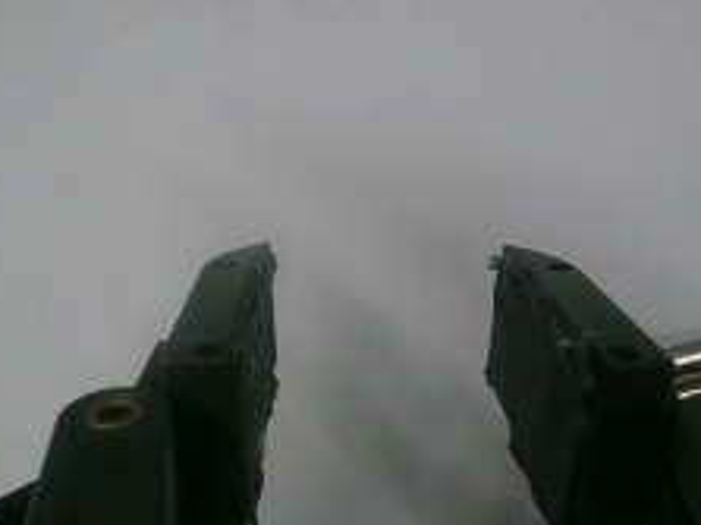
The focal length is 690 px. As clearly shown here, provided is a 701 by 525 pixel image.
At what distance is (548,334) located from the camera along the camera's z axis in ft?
0.274

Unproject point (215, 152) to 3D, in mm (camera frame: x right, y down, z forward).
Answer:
(-36, -29, 178)

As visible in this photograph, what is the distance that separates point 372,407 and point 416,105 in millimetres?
81

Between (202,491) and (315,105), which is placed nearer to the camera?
(202,491)

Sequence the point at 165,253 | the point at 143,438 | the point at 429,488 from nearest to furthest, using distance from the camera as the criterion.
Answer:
the point at 143,438 → the point at 429,488 → the point at 165,253

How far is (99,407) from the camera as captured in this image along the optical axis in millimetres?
69

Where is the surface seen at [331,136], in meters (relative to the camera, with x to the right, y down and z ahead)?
(-0.005, -0.032, 0.177)

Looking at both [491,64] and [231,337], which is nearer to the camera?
[231,337]

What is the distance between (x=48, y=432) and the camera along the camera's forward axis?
146mm

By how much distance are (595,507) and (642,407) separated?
0.52 inches

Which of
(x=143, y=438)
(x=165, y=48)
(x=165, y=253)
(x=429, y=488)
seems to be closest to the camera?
(x=143, y=438)

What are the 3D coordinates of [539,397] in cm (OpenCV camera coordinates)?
(2.3, 1.7, 8.6)

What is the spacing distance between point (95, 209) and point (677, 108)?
0.148 meters

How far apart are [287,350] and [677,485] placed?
0.315 feet

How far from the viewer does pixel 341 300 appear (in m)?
0.155

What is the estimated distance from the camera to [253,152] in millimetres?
177

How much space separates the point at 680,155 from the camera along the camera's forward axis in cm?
16.5

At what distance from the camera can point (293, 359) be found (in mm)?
149

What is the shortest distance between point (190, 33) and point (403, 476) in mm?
140

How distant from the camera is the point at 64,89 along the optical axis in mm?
194

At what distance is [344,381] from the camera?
0.146m

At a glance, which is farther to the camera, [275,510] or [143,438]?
[275,510]

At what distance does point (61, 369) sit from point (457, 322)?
0.090 m
